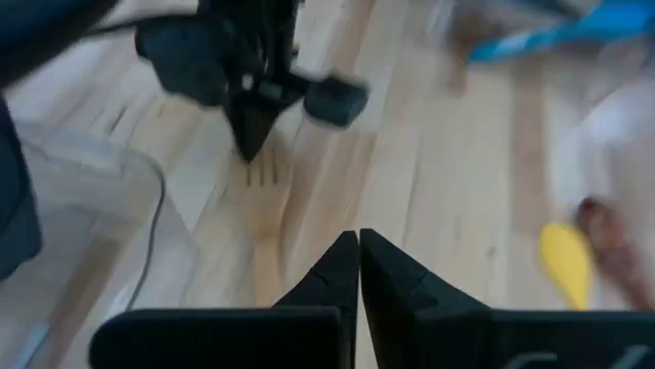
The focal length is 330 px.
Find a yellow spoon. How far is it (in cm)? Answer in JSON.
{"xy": [565, 255], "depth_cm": 28.4}
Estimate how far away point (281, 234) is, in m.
0.285
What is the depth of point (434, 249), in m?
0.286
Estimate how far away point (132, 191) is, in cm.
29.5
